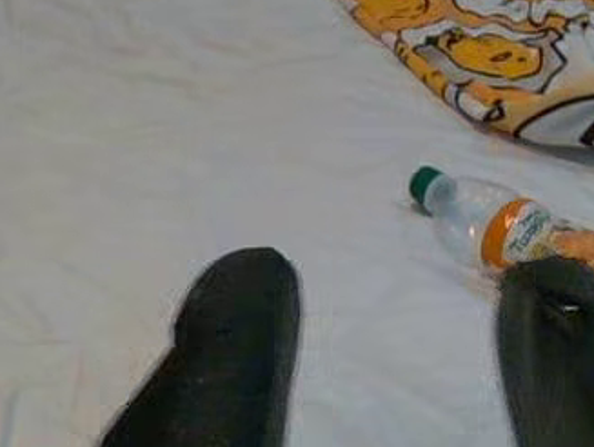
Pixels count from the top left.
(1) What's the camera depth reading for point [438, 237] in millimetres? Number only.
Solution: 543
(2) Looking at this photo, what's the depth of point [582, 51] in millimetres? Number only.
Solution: 777
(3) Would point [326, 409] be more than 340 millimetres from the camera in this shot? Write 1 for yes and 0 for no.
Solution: 1
